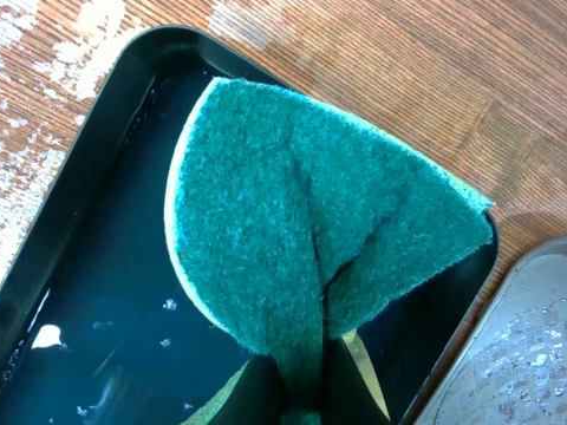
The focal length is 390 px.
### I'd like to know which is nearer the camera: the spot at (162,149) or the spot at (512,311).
spot at (162,149)

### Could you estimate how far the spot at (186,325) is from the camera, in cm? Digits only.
21

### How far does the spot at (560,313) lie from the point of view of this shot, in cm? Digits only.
23

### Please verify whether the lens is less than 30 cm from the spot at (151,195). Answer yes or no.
Yes

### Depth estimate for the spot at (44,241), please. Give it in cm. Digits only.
17

